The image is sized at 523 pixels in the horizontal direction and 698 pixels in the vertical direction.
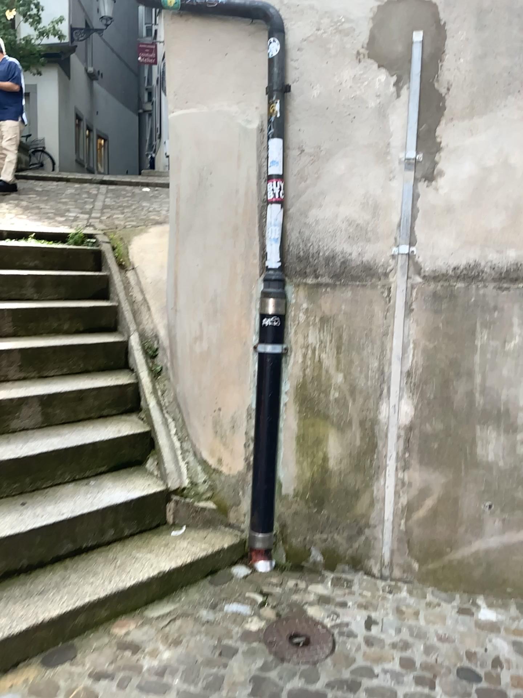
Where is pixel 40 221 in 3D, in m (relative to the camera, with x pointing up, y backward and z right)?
(0.98, -4.73, -1.79)

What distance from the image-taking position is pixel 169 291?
9.44 feet

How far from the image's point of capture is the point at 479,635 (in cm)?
213

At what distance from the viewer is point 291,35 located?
260 centimetres

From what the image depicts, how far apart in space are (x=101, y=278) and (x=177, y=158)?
1.52 metres

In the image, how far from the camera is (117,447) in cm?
288

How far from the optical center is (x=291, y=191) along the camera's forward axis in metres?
2.66

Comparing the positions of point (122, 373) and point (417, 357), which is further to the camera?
point (122, 373)

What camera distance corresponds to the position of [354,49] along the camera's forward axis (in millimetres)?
2533

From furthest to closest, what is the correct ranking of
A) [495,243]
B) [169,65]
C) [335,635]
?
[169,65], [495,243], [335,635]

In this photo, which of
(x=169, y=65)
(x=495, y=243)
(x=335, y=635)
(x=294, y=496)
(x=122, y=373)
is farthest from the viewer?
(x=122, y=373)

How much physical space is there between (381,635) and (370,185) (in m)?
1.82

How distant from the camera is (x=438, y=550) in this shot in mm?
2475

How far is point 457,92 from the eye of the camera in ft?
8.03

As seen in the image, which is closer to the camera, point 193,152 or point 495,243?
point 495,243

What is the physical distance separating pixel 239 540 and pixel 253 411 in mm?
587

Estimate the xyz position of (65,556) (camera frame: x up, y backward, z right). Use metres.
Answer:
(-0.88, -2.37, -0.80)

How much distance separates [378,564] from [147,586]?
984mm

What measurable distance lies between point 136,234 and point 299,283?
96.1 inches

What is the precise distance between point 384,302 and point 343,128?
0.80 metres

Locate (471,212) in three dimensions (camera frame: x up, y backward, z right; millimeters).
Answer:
(540, -2441, 886)

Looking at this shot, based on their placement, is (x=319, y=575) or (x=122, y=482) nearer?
(x=319, y=575)

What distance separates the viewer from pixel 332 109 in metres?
2.59
